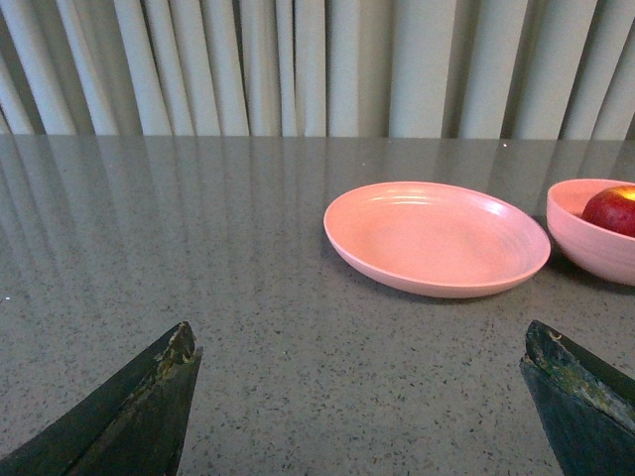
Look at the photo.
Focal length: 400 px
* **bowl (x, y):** (x=592, y=249)
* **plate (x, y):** (x=437, y=239)
